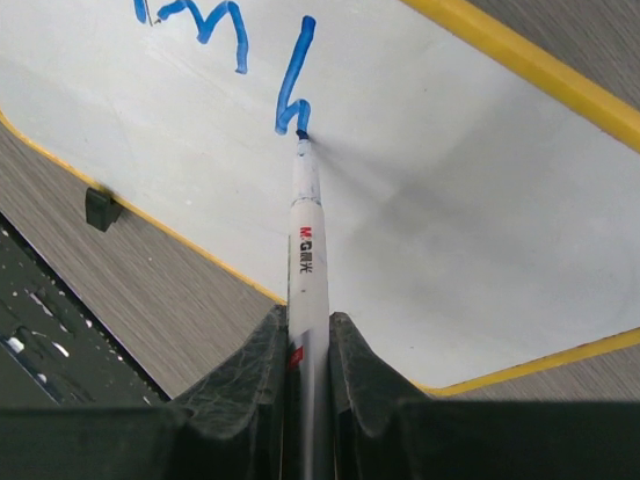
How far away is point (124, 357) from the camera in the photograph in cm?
33.6

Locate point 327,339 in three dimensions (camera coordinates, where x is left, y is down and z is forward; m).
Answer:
(-0.002, 0.023, 0.114)

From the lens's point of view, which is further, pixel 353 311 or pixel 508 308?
pixel 353 311

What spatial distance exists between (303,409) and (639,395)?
0.29 metres

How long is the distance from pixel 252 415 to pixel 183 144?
0.16 m

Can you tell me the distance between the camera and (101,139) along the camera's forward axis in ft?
0.79

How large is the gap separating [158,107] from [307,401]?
5.63 inches

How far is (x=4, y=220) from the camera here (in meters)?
0.33

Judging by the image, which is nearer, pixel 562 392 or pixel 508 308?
pixel 508 308

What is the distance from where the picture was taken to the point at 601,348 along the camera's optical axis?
179 mm

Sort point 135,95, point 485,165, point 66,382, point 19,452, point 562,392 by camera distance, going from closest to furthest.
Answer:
1. point 19,452
2. point 485,165
3. point 135,95
4. point 562,392
5. point 66,382

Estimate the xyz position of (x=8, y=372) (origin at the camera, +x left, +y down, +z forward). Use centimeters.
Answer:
(21.8, 9.3, 34.5)

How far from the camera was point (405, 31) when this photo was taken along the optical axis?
0.12 meters

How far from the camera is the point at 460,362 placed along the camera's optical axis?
0.24 metres

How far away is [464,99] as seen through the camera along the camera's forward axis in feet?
0.42

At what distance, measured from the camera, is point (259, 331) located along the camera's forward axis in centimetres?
12.2

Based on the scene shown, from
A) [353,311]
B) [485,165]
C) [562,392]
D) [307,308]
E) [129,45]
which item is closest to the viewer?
[307,308]

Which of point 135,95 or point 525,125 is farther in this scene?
point 135,95

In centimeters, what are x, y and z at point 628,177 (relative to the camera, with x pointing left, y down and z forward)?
(-7.5, -1.5, 12.1)

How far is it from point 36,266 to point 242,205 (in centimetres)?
19.2

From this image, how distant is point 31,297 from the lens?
1.107ft

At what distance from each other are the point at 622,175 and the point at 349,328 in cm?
7.6

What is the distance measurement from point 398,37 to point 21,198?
0.974 feet
